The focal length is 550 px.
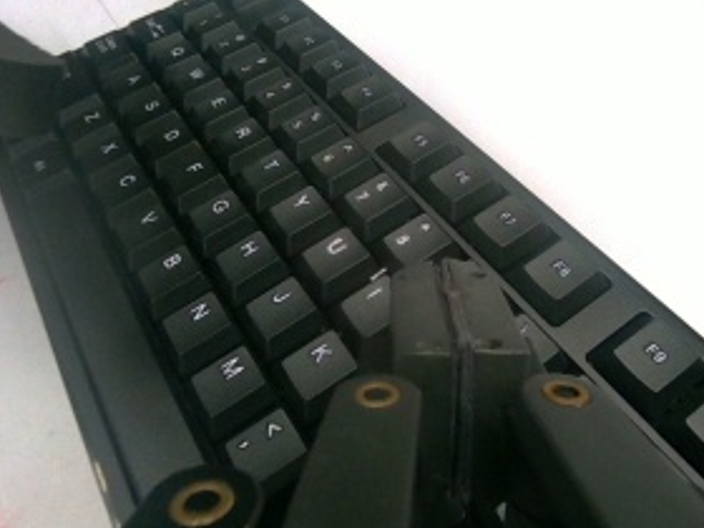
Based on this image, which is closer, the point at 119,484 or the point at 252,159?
the point at 119,484

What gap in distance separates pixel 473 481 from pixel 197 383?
0.072 m

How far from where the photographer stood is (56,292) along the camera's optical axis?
155 mm

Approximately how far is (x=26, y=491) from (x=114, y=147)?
4.03 inches

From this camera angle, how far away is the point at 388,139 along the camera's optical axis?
0.168m

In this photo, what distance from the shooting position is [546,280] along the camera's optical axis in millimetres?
127

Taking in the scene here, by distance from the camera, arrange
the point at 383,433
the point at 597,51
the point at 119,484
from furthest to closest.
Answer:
the point at 597,51 → the point at 119,484 → the point at 383,433

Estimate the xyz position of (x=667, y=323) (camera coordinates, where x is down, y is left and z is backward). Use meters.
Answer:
(0.013, -0.071, -0.118)

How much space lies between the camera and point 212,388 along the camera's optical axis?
0.126m

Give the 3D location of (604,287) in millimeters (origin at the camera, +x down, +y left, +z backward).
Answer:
(6, -60, -126)

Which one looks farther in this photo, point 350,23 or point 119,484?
point 350,23

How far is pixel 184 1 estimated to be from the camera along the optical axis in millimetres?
225

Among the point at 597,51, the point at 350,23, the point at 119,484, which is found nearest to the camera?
the point at 119,484

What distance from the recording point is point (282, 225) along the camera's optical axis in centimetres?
14.9

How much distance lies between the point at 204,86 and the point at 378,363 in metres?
0.125

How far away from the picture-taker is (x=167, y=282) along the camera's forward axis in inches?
5.72

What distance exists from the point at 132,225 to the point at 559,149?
136 millimetres

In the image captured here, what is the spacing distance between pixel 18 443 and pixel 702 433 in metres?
0.162

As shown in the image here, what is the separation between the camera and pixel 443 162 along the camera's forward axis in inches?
6.20

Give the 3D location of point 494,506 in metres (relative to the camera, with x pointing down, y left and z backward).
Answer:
(0.039, -0.023, -0.085)

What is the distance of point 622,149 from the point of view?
177 millimetres

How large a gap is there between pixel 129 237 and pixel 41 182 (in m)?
0.045

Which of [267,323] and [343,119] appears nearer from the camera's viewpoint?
[267,323]
